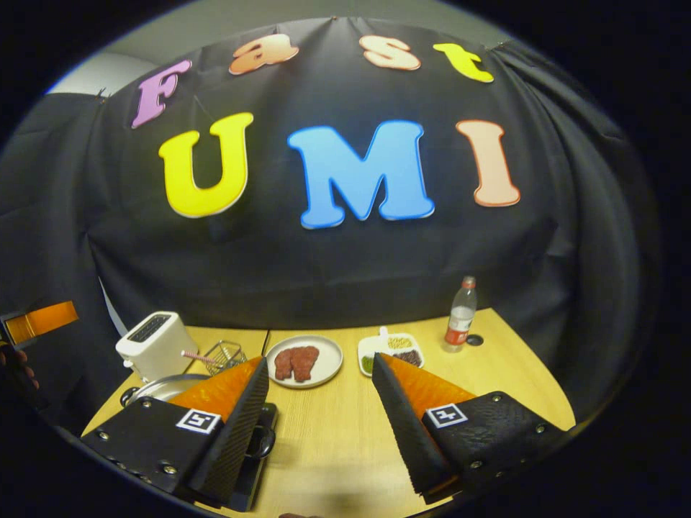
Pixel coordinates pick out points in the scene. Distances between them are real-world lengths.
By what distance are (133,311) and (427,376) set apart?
92.6 cm

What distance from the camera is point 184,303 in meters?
0.63

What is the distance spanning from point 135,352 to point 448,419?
0.59m

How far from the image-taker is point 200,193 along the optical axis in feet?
1.70

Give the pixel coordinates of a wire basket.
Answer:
(222,355)

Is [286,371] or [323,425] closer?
[323,425]

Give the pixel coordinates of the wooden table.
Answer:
(500, 380)

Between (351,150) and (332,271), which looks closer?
(351,150)

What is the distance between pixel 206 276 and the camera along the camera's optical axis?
2.015ft

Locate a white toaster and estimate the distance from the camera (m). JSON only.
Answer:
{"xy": [155, 344], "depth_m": 0.373}

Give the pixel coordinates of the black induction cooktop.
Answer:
(247, 488)

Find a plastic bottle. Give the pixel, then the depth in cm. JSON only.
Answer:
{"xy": [461, 319], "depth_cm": 48.5}

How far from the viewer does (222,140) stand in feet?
1.57

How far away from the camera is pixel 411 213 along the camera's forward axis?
1.853 feet

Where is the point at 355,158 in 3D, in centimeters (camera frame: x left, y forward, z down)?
(-3.1, 51.9, -27.8)

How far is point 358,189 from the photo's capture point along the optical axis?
21.46 inches

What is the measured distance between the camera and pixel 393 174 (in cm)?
53.3

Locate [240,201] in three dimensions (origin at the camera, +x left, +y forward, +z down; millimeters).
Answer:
(271, 543, -175)

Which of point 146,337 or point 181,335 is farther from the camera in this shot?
point 181,335

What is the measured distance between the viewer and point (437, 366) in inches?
19.06

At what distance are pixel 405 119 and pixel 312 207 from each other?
0.37 metres

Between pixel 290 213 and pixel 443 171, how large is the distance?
419mm
